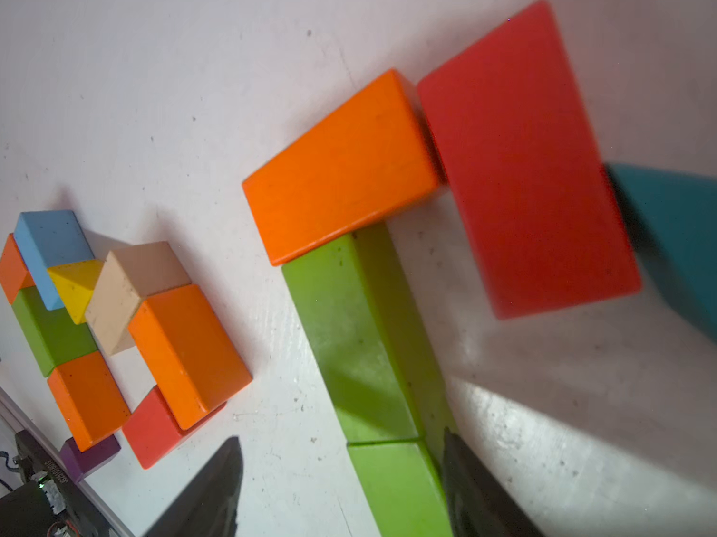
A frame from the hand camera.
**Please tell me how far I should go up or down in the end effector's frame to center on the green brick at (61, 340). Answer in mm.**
down by 69 mm

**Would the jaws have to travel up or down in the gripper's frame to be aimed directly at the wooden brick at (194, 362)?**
down

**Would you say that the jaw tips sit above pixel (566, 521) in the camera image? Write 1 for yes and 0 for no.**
1

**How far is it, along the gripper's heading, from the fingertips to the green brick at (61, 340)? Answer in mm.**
about 137 mm

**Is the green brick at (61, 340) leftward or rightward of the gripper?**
left

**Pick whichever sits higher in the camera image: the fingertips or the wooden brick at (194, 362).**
the wooden brick at (194, 362)

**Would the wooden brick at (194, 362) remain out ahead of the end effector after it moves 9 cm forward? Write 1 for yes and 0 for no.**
0

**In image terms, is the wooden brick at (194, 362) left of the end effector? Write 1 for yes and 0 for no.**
1

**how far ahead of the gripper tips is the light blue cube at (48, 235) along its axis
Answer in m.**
about 0.14 m

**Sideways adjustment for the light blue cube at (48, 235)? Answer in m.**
left by 0.21 m

